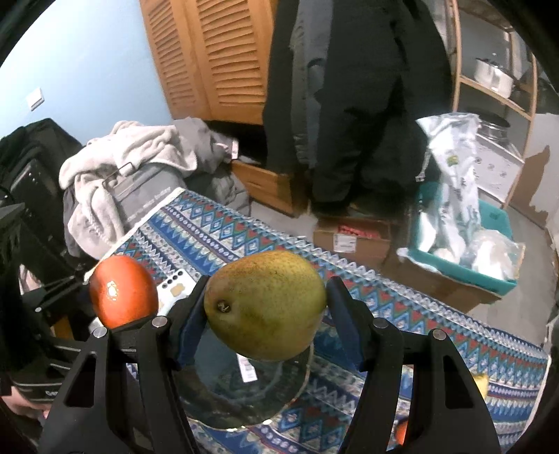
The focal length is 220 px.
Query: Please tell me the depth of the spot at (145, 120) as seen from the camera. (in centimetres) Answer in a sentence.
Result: The spot at (145, 120) lies at roughly 91 centimetres from the camera.
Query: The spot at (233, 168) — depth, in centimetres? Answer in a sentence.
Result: The depth of the spot at (233, 168) is 98 centimetres.
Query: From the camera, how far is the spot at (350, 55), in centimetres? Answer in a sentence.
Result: The spot at (350, 55) appears at a camera distance of 31 centimetres.
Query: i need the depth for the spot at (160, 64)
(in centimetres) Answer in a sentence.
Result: Along the camera's viewing axis, the spot at (160, 64) is 75 centimetres out.
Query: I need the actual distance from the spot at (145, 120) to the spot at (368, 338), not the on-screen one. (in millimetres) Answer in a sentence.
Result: The spot at (145, 120) and the spot at (368, 338) sit about 1256 millimetres from each other.
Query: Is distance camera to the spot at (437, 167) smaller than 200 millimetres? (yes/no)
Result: no
